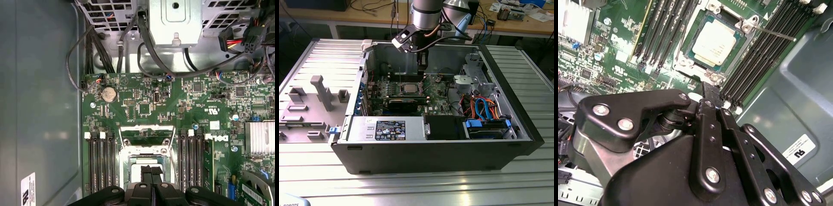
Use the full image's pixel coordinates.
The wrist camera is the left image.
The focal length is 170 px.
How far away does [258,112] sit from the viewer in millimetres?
231

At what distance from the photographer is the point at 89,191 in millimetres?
235

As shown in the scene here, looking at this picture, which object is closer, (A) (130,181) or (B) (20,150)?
(B) (20,150)

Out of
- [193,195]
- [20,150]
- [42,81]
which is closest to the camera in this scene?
[193,195]

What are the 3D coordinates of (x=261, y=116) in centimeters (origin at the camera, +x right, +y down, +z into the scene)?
(17.0, 1.5, 23.0)

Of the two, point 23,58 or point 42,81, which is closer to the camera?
point 23,58

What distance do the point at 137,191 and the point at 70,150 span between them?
0.14 m

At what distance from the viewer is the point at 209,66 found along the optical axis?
0.25 m

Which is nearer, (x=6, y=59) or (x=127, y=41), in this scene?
(x=6, y=59)

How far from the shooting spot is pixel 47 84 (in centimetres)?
15.9

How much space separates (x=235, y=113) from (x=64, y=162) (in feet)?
0.75

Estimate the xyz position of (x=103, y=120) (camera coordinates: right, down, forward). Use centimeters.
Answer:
(-4.7, 2.2, 23.9)

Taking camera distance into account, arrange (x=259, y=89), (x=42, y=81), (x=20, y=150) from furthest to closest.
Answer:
(x=259, y=89)
(x=42, y=81)
(x=20, y=150)

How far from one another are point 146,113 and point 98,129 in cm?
7.0

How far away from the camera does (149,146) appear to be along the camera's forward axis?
0.746ft

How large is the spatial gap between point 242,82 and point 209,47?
68mm

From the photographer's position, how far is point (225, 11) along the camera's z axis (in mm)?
198

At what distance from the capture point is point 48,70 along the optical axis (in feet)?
0.53

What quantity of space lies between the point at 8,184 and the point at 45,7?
5.90 inches

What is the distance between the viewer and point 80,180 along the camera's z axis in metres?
0.24

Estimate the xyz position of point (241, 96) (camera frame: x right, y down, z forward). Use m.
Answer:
(0.143, -0.012, 0.232)

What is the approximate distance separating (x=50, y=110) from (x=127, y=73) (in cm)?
11.5

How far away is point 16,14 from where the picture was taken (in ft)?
0.37
